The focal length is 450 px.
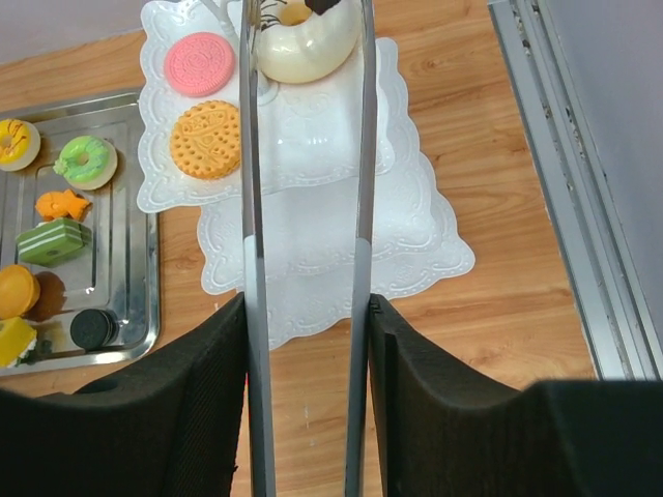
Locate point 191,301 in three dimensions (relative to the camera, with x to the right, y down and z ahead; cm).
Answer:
(-16.1, 6.1, 51.0)

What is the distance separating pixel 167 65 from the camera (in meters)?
0.27

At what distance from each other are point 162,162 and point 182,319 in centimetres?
28.7

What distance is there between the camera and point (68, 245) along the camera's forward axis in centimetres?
52.5

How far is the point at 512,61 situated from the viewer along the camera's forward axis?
53.7 cm

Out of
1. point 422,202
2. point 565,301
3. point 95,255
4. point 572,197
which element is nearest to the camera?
point 422,202

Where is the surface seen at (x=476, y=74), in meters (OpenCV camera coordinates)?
(0.172, -0.208, 0.528)

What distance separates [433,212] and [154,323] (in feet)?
1.10

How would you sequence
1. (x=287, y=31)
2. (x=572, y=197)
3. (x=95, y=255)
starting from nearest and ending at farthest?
(x=287, y=31)
(x=572, y=197)
(x=95, y=255)

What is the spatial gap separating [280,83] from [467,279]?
0.30 meters

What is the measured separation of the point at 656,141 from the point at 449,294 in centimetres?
24.4

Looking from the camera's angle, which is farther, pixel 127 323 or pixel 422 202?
pixel 127 323

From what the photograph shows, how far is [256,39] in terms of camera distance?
243 millimetres

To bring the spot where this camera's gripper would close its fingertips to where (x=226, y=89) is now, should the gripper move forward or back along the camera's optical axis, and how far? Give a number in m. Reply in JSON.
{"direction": "forward", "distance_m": 0.120}

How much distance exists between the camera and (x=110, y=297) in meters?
0.52

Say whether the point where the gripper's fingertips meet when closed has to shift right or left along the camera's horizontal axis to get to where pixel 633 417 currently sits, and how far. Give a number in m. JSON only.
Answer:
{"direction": "right", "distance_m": 0.029}

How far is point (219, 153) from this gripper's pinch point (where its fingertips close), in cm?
13.6

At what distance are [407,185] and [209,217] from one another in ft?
0.55

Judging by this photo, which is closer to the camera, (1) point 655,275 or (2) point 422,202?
(2) point 422,202

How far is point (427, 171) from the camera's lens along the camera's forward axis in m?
0.36

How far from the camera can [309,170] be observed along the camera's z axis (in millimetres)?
244

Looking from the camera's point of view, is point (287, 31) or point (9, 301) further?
point (9, 301)

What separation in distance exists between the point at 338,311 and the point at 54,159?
42.8cm

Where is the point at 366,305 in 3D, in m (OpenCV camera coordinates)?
(0.010, 0.017, 0.135)

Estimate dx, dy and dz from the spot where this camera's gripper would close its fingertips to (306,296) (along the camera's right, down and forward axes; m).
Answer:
(-0.021, 0.034, 0.339)

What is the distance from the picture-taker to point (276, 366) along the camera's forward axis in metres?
0.48

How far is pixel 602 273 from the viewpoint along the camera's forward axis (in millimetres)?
469
